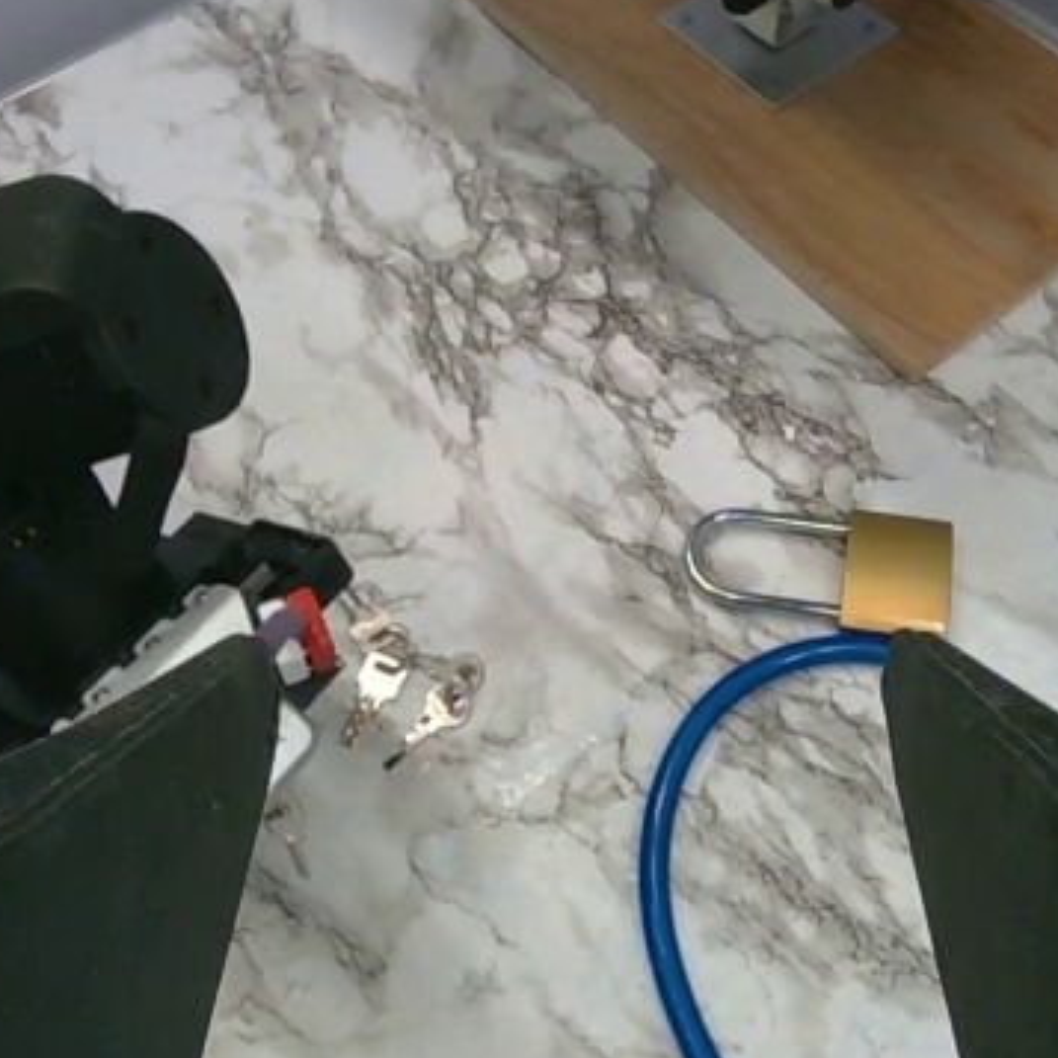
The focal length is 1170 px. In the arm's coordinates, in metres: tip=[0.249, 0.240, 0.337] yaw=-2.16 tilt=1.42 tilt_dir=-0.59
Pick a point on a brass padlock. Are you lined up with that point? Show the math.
Brass padlock: at (899, 558)
Spot straight below the gripper: (620, 1018)
Offset right in the picture ≈ 0.120 m
Offset up in the picture ≈ 0.178 m
Picture right, in the arm's axes = (cos(yaw), sin(yaw)) = (cos(-2.16), sin(-2.16)) = (-0.556, -0.831)
Picture up, in the arm's axes = (-sin(yaw), cos(yaw)) = (0.831, -0.556)
Move = offset right × picture right + offset up × picture up = 0.120 × (-0.556, -0.831) + 0.178 × (0.831, -0.556) = (0.081, -0.199) m
New position = tip + move = (0.249, 0.240) + (0.081, -0.199) = (0.330, 0.041) m
Length of the move = √(0.081² + (-0.199)²) = 0.215 m
Lined up (within 0.02 m)? 0.215 ≥ 0.02, so no
